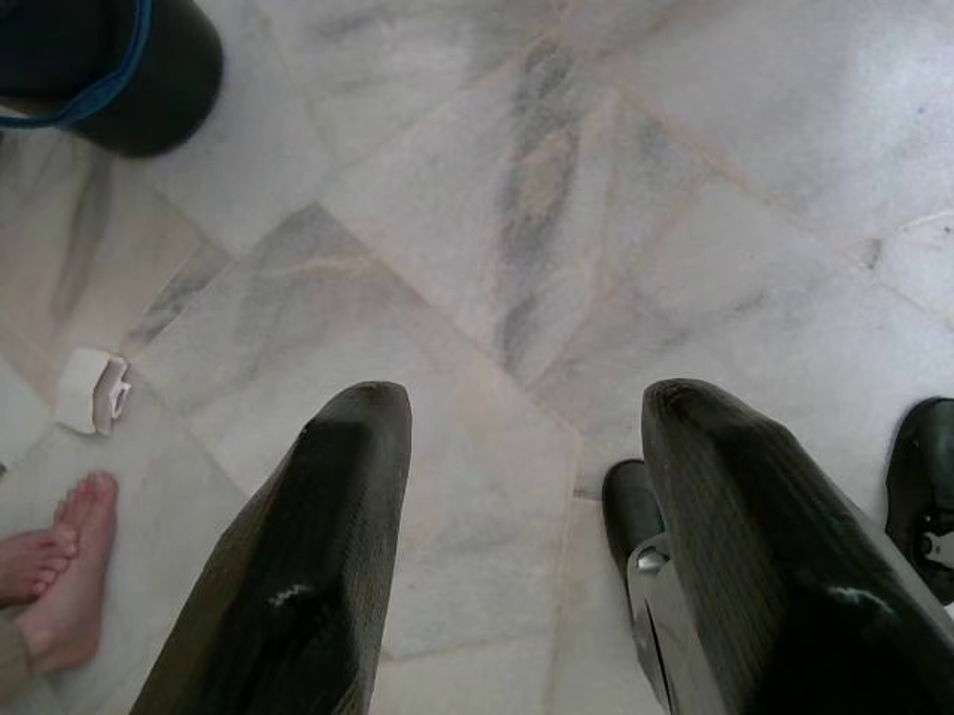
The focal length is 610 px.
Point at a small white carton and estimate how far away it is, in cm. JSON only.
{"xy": [94, 391], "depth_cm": 79.7}
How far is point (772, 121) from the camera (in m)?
0.650
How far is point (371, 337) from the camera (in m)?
0.721
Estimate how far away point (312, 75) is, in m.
0.794
